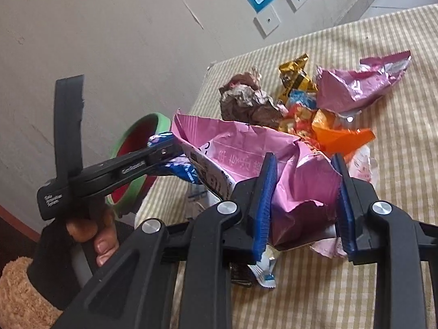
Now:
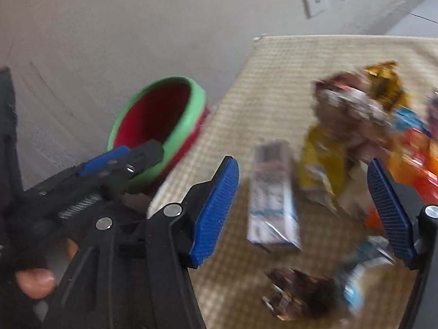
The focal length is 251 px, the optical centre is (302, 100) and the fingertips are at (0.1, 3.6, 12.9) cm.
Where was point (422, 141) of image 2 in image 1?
[305, 113]
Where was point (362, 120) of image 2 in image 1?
[252, 108]
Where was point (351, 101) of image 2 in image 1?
[236, 95]
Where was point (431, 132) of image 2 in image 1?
[318, 104]
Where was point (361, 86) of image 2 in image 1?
[255, 81]
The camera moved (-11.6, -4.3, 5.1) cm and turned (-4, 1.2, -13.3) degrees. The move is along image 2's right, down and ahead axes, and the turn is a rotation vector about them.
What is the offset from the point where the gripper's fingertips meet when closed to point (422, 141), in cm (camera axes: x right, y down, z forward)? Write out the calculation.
Same point in image 1: (305, 113)
Lens distortion: too large to triangulate
Estimated depth ~ 21.3 cm
Right of the camera ~ 11.3 cm
Down from the camera ~ 3.9 cm
Offset = (right, down, depth) - fingertips = (11.3, 3.9, 21.3) - (0.1, 3.6, 12.9) = (11.2, 0.3, 8.4) cm
Would closing now pinch that exact spot? no
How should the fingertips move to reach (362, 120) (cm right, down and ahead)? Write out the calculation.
Same point in image 1: (252, 108)
Lens distortion: small
Corrected for the turn = (252, 108) rotated by (4, -1.2, 13.3) degrees = (248, 78)
Shift in x = 248 - 362 = -114 px
Pixels from centre = 248 - 302 = -54 px
Depth = (focal length * move right - pixels from centre * move ahead) / shift = (251 * (-11.6) - (-54) * 5.1) / (-114) = (-2911.6 - (-275.4)) / (-114) = -2636.2 / (-114) = 23.1 cm
Right of the camera ~ 5.7 cm
Down from the camera ~ 1.9 cm
Offset = (right, down, depth) - fingertips = (5.7, 1.9, 23.1) - (0.1, 3.6, 12.9) = (5.6, -1.7, 10.2) cm
Would closing now pinch that exact spot? no
